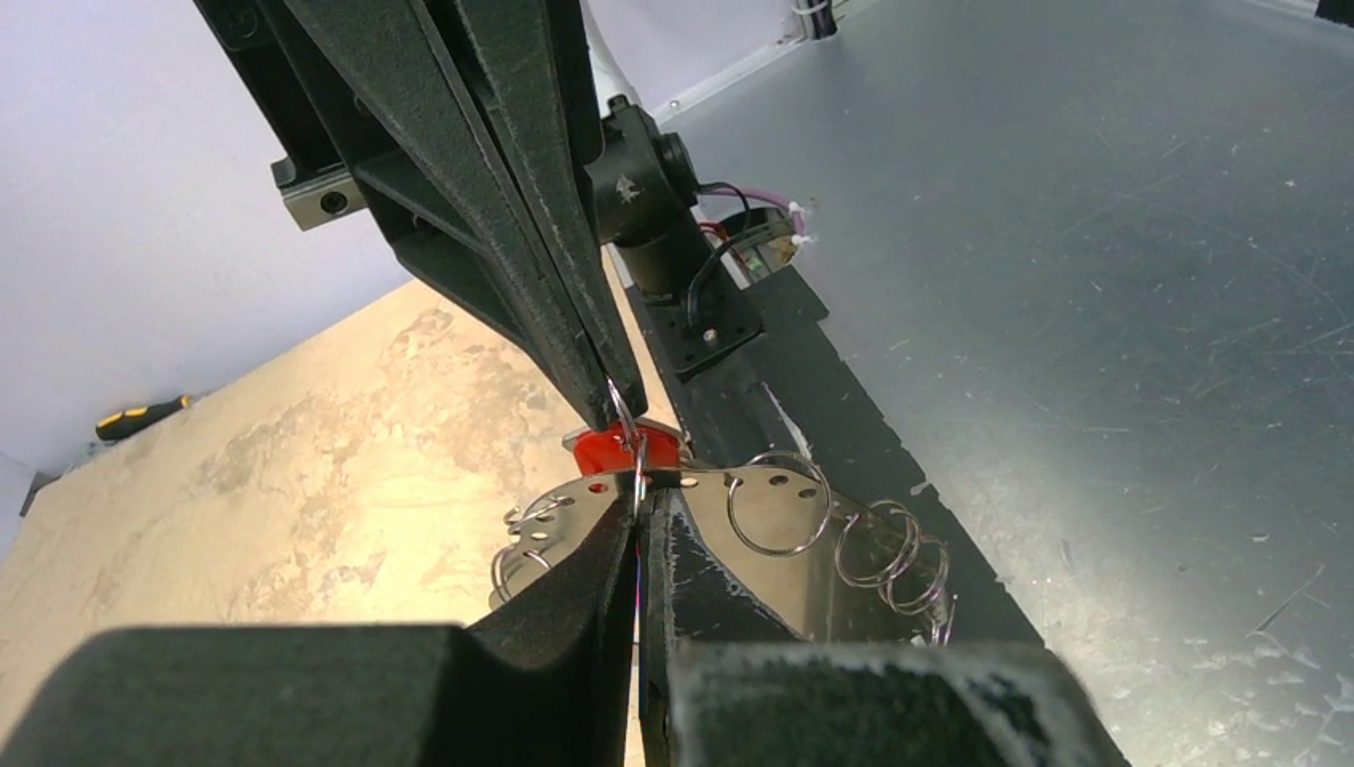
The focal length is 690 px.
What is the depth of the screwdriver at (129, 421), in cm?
76.0
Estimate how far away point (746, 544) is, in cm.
15.6
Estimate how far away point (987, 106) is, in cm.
53.6
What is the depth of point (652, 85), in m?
0.730
